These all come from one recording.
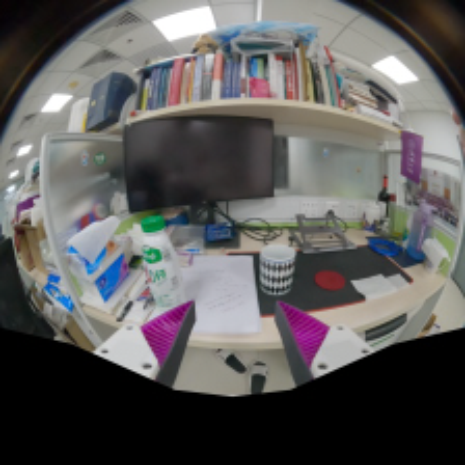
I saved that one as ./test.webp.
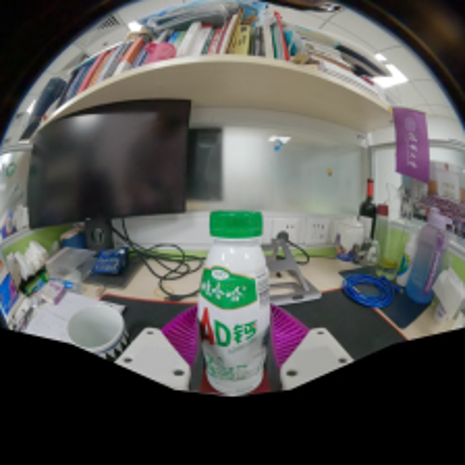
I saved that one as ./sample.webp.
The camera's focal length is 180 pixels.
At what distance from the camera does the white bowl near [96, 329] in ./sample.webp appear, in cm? 14.5 cm
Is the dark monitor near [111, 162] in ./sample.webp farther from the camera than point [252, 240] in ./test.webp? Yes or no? No
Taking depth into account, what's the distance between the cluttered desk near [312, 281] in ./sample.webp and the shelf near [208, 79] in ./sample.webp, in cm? 55.2 cm
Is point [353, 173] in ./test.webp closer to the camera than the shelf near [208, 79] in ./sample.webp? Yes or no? No
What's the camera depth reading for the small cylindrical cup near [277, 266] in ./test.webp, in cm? 36.5 cm
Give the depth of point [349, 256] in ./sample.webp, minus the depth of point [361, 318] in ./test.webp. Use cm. 21.6 cm
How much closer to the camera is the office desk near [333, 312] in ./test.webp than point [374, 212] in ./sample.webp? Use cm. 16.4 cm
